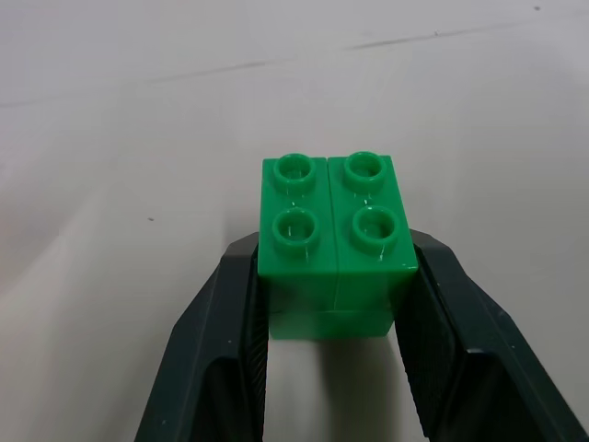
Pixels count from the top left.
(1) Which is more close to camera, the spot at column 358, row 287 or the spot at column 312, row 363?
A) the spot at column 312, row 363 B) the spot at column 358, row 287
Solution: B) the spot at column 358, row 287
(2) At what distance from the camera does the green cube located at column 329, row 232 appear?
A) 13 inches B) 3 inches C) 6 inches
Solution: B) 3 inches
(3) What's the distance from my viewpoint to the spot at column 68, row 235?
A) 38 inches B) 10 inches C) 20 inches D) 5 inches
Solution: D) 5 inches
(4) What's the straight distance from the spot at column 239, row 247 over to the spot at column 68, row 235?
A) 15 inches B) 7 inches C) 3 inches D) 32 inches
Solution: C) 3 inches
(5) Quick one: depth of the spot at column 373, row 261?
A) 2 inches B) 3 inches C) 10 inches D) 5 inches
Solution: B) 3 inches
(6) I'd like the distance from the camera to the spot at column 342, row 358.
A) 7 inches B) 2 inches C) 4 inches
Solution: C) 4 inches
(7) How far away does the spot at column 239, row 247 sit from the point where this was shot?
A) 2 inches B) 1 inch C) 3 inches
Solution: C) 3 inches
